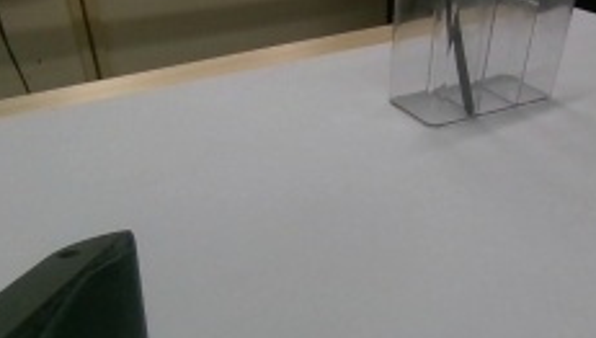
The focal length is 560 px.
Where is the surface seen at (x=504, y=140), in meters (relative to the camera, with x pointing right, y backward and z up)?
(0.144, -0.380, 0.020)

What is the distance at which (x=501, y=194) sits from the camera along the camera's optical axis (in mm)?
322

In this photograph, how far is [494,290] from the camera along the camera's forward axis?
0.251 metres

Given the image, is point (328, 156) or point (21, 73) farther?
point (21, 73)

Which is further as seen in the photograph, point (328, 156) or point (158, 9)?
point (158, 9)

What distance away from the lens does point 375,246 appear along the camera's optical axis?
28.3 centimetres

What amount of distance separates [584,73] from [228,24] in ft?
4.118

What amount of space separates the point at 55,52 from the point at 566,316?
1421mm

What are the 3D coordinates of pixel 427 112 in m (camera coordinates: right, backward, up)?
(0.092, -0.397, 0.040)

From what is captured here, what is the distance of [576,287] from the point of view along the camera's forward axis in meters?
0.250

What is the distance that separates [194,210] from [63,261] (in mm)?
240

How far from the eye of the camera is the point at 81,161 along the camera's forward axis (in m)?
0.364

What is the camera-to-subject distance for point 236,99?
444 mm

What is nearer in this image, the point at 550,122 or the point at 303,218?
the point at 303,218

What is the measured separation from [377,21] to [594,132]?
61.88 inches

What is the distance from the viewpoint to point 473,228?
29.4 cm

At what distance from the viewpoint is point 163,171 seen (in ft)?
1.156

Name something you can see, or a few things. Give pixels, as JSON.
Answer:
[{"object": "clear plastic holder", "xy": [481, 37]}]
